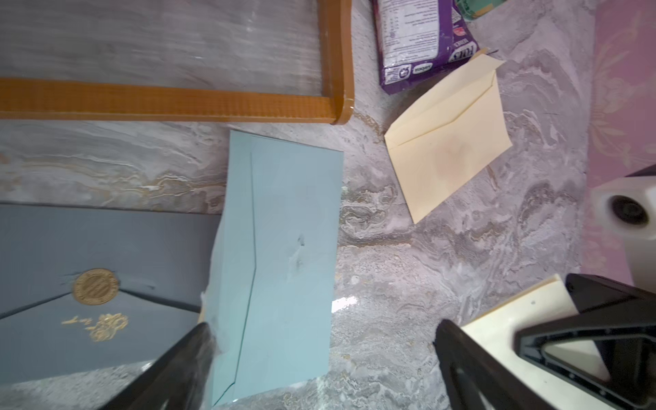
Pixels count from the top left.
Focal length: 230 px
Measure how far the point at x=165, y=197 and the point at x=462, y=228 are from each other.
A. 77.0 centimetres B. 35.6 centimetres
B. 35.6 centimetres
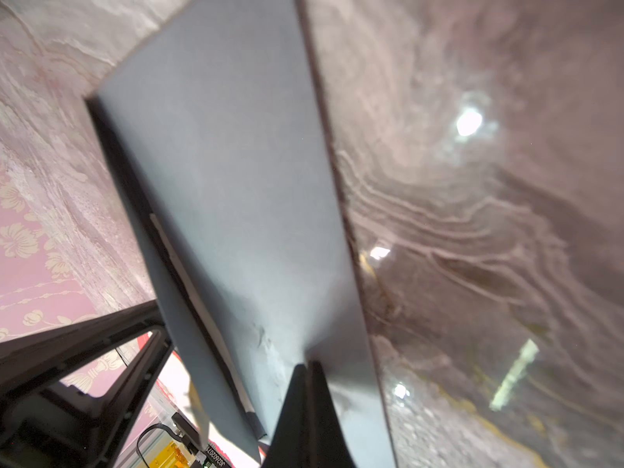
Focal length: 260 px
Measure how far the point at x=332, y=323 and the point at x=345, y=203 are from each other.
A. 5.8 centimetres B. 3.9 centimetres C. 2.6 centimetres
B. 3.9 centimetres
